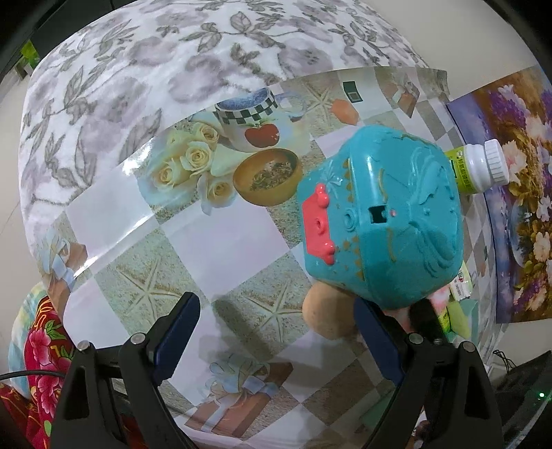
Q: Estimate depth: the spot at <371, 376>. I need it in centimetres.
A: 17.0 centimetres.
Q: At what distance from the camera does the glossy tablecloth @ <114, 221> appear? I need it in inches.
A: 4.6 inches.
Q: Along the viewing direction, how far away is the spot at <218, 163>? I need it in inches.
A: 5.3 inches.
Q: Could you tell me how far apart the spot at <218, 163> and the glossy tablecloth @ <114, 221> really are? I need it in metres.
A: 0.086 metres.
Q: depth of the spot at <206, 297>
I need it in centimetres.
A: 13.3 centimetres.
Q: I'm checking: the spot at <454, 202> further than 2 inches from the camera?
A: Yes.
